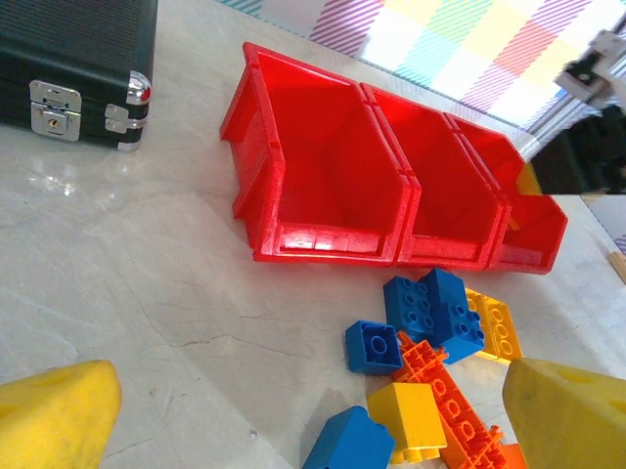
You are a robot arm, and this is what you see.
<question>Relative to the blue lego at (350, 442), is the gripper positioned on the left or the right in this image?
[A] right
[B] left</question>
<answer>B</answer>
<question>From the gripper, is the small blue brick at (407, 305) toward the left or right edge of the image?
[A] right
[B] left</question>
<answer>A</answer>
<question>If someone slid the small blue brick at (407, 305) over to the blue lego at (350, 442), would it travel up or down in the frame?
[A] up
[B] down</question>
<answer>B</answer>
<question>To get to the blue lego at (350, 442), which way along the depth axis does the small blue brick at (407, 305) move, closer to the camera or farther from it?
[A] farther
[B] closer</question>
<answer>B</answer>
